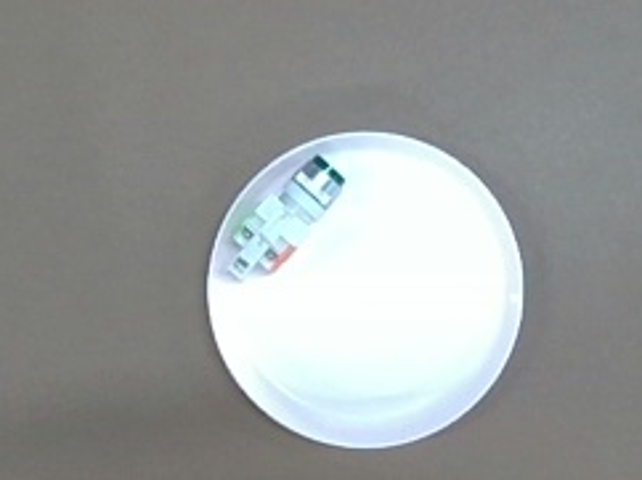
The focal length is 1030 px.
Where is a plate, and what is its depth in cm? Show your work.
Position in the image: (367, 346)
Edges: (208, 290), (521, 290)
Size in the image = 521 - 208 = 313 px
True size ≈ 18.3 cm
Depth = focal length · true size / size in the image = 1030 · 18.3 / 313 = 60.2 cm
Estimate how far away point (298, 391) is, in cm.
61.9
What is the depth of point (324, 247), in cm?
61.1
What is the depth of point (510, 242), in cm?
59.6
